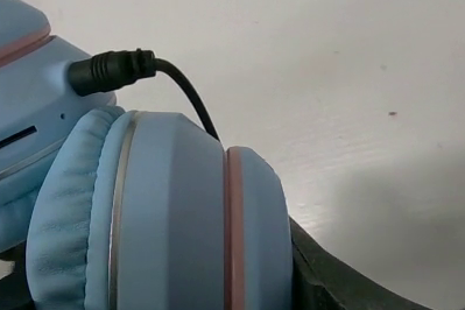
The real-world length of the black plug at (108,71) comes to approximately two centimetres.
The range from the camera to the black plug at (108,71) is eleven centimetres.
